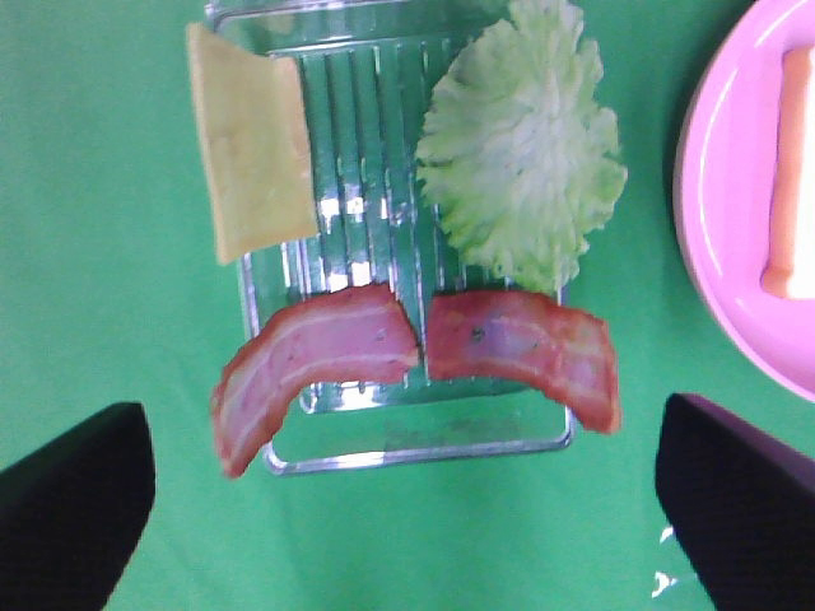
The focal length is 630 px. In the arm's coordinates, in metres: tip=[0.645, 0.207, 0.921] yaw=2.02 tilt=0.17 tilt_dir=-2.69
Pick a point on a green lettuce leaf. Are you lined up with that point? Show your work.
Green lettuce leaf: at (522, 172)
Where the gripper would land: (398, 270)
Error right in the picture: about 0.050 m
Error up in the picture: about 0.048 m
Picture right, in the arm's axes = (cos(yaw), sin(yaw)) = (cos(2.02), sin(2.02)) = (-0.434, 0.901)
Picture up, in the arm's axes = (-sin(yaw), cos(yaw)) = (-0.901, -0.434)
Move = error right * picture right + error up * picture up = 0.050 * (-0.434, 0.901) + 0.048 * (-0.901, -0.434) = (-0.065, 0.024) m
New position = tip + move = (0.645, 0.207) + (-0.065, 0.024) = (0.580, 0.231) m
Distance to move = sqrt((-0.065)^2 + 0.024^2) = 0.069 m
Lined up (within 0.02 m)? 0.069 >= 0.02, so no
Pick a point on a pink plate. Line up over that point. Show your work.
Pink plate: at (726, 159)
Where the gripper would land: (398, 270)
Error right in the picture: about 0.149 m
Error up in the picture: about 0.054 m
Picture right, in the arm's axes = (cos(yaw), sin(yaw)) = (cos(2.02), sin(2.02)) = (-0.434, 0.901)
Picture up, in the arm's axes = (-sin(yaw), cos(yaw)) = (-0.901, -0.434)
Move = error right * picture right + error up * picture up = 0.149 * (-0.434, 0.901) + 0.054 * (-0.901, -0.434) = (-0.113, 0.111) m
New position = tip + move = (0.645, 0.207) + (-0.113, 0.111) = (0.532, 0.318) m
Distance to move = sqrt((-0.113)^2 + 0.111^2) = 0.158 m
Lined up to begin with (within 0.02 m)? 0.158 >= 0.02, so no
